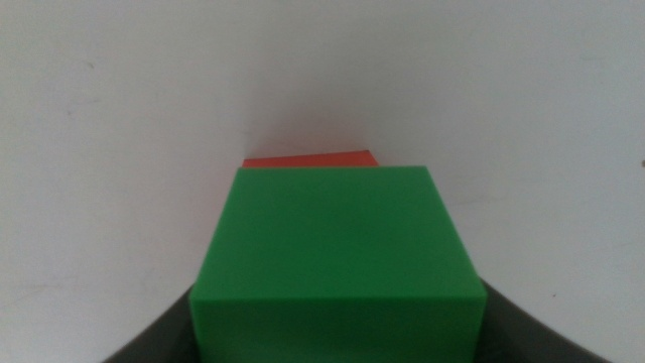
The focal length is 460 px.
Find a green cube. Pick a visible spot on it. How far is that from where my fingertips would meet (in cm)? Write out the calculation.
Where the fingertips would meet: at (341, 293), depth ≈ 11.9 cm
Green cube: at (339, 280), depth ≈ 9.4 cm
Ahead = object depth − fingertip depth = 9.4 − 11.9 = -2.5 cm
Right of the fingertips ≈ -0.1 cm
Down from the fingertips ≈ -0.9 cm
Distance = √(ahead² + right² + down²) = √((-2.5)² + (-0.1)² + (-0.9)²) = 2.7 cm
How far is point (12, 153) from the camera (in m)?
0.175
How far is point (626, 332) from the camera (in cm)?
21.2
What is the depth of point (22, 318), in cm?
19.3
